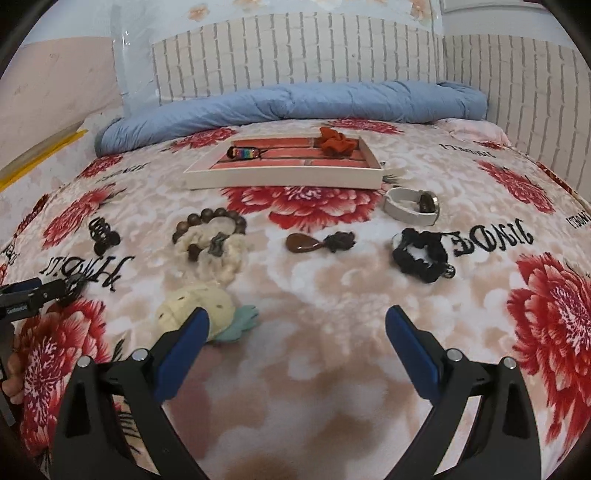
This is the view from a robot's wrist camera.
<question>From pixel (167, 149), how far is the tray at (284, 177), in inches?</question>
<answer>23.9 in</answer>
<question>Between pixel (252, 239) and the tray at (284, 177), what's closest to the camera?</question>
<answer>pixel (252, 239)</answer>
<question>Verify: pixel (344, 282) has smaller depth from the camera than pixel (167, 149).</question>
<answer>yes</answer>
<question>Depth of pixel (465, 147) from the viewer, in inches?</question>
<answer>23.0 in</answer>
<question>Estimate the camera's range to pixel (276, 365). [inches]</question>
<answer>5.3 in</answer>
